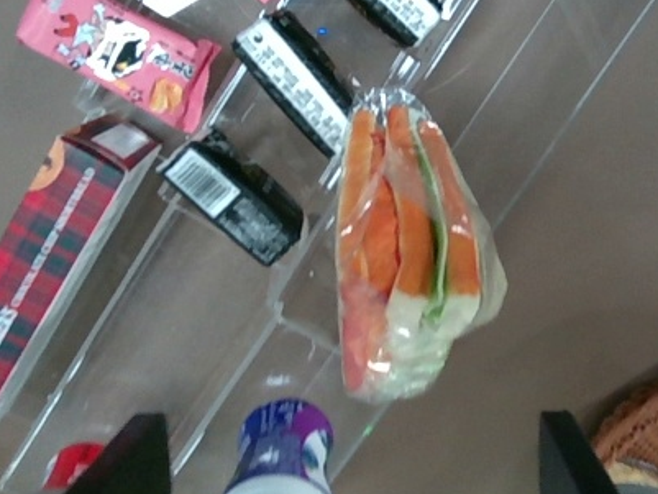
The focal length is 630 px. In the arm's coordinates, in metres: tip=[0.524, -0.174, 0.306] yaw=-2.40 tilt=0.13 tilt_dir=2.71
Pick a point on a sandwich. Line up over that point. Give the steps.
Sandwich: at (411, 240)
Spot straight below the gripper: (361, 300)
Error right in the image ≈ 0.018 m
Error up in the image ≈ 0.020 m
Image right, in the arm's axes = (cos(yaw), sin(yaw)) = (cos(-2.40), sin(-2.40)) = (-0.737, -0.675)
Image up, in the arm's axes = (-sin(yaw), cos(yaw)) = (0.675, -0.737)
Move = error right * image right + error up * image up = 0.018 * (-0.737, -0.675) + 0.020 * (0.675, -0.737) = (0.000, -0.027) m
Target = tip + move = (0.524, -0.174) + (0.000, -0.027) = (0.524, -0.201) m
Length of the move = sqrt(0.000^2 + (-0.027)^2) = 0.027 m
Lined up before moving (within 0.02 m)? 0.027 >= 0.02, so no
